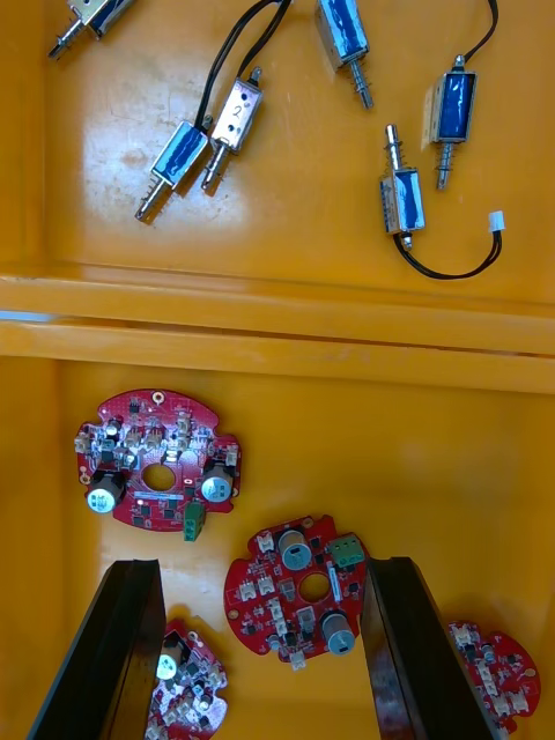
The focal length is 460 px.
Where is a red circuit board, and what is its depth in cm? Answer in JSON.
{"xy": [182, 435], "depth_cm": 24.4}
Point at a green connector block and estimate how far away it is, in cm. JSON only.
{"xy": [343, 550], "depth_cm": 25.9}
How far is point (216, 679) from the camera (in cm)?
27.3
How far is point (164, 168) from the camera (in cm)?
22.0
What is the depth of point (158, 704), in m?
0.28
